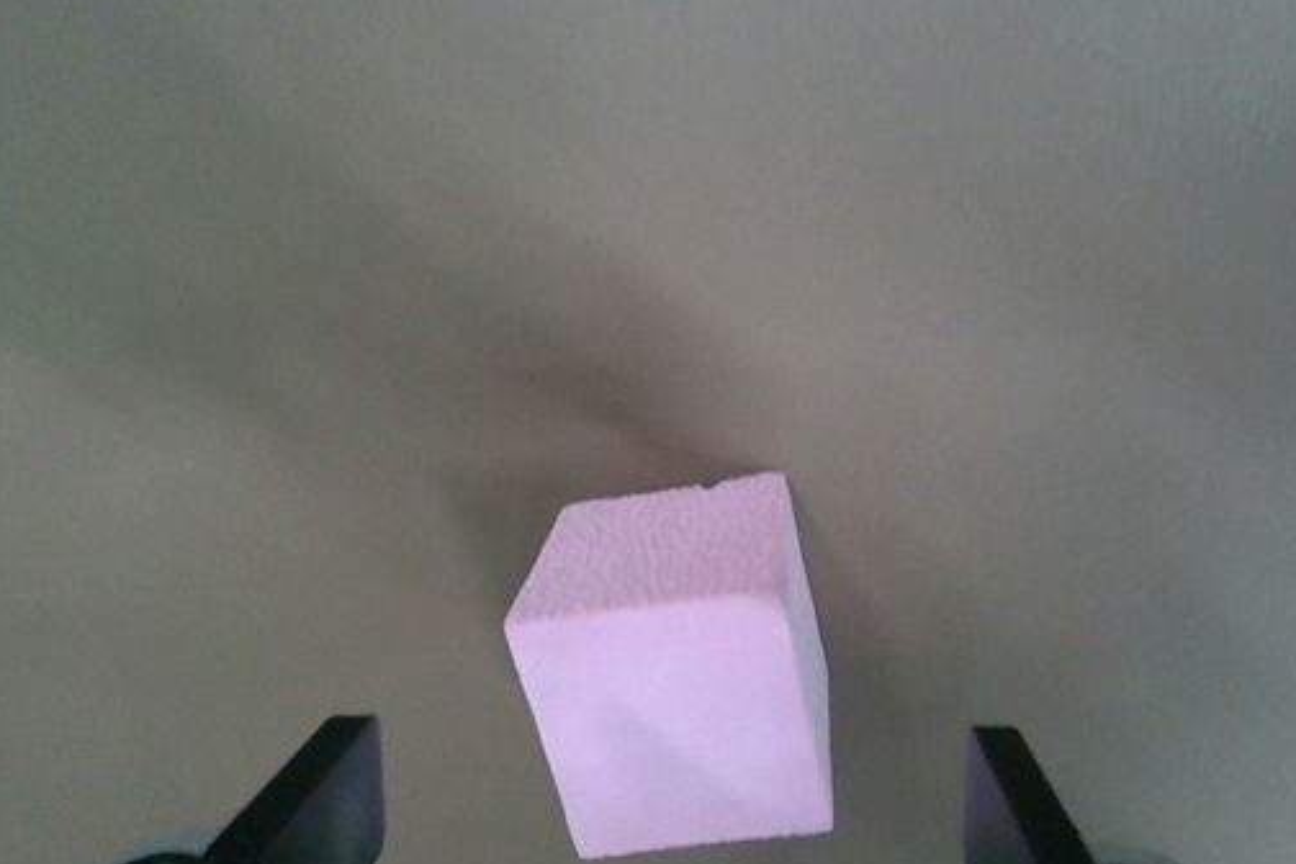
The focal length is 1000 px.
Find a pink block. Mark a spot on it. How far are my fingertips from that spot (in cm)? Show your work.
Where the fingertips would meet: at (675, 776), depth ≈ 16.4 cm
Pink block: at (664, 644), depth ≈ 19.4 cm
Ahead = object depth − fingertip depth = 19.4 − 16.4 = 3.0 cm
Right of the fingertips ≈ -0.4 cm
Down from the fingertips ≈ -1.5 cm
Distance = √(ahead² + right² + down²) = √(3.0² + (-0.4)² + (-1.5)²) = 3.4 cm
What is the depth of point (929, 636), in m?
0.267
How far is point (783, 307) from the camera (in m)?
0.239
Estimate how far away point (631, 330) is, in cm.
24.4
